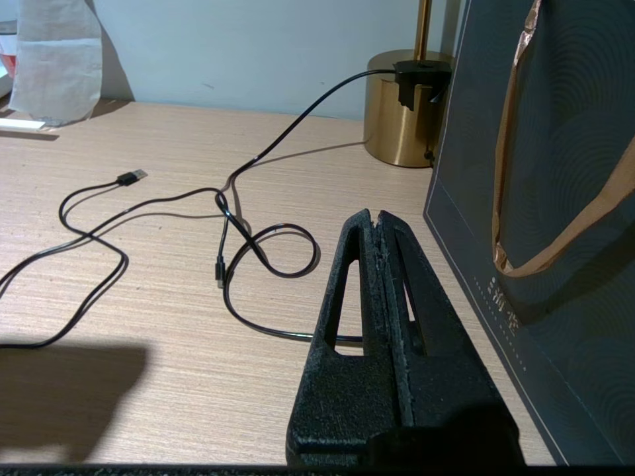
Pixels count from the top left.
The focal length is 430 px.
<question>How far is the dark gift bag near column 575, row 165 from where the picture was taken?</question>
<answer>The dark gift bag near column 575, row 165 sits 23.5 cm from the camera.</answer>
<question>The spot at pixel column 96, row 371 closer than 20 cm to the lens? (yes/no)</question>
<answer>no</answer>
<question>how about the spot at pixel column 72, row 301, is it farther than 70 cm from the camera
(yes/no)</question>
<answer>no</answer>
<question>Along the viewing direction, how far away is the spot at pixel column 284, row 237?</question>
<answer>From where the picture was taken, the spot at pixel column 284, row 237 is about 45.3 cm away.</answer>
<question>Next: the spot at pixel column 247, row 147 or the spot at pixel column 530, row 434, which is closer to the camera?</question>
<answer>Of the spot at pixel column 530, row 434 and the spot at pixel column 247, row 147, the one nearer the lens is the spot at pixel column 530, row 434.</answer>
